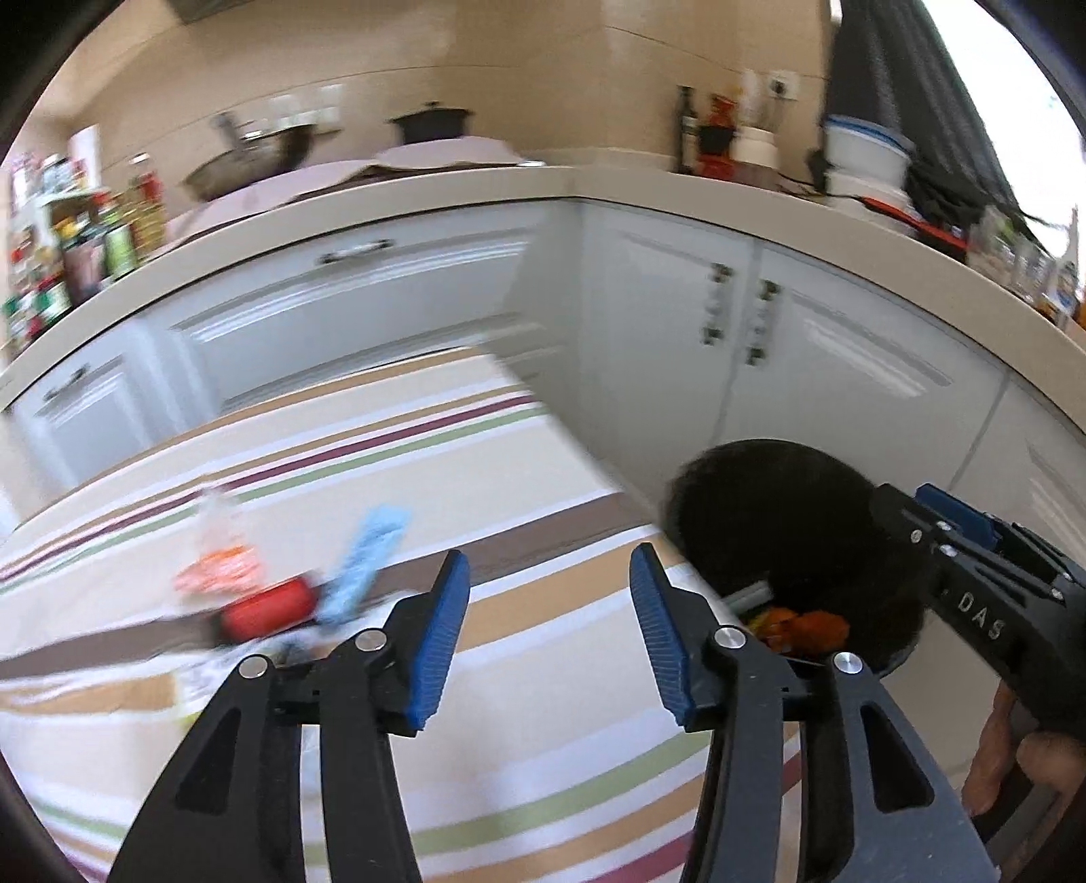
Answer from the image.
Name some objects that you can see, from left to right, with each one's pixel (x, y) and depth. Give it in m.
- clear orange plastic bag: [227, 563], 0.181 m
- red cylindrical can: [292, 602], 0.164 m
- light blue packet: [380, 533], 0.216 m
- black cooking pot: [436, 121], 0.660 m
- dark glass bottle: [687, 121], 0.672 m
- black trash bin: [793, 517], 0.414 m

